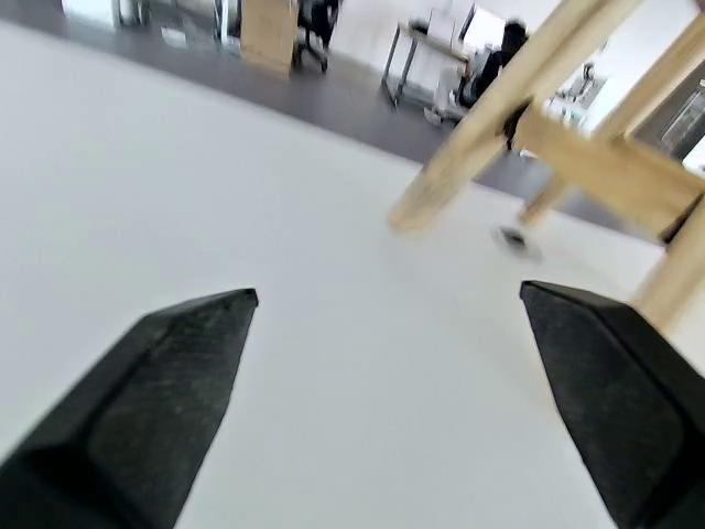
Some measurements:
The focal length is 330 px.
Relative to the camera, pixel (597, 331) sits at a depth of 7 cm.
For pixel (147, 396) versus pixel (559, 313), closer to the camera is pixel (147, 396).
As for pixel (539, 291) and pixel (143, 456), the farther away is pixel (539, 291).
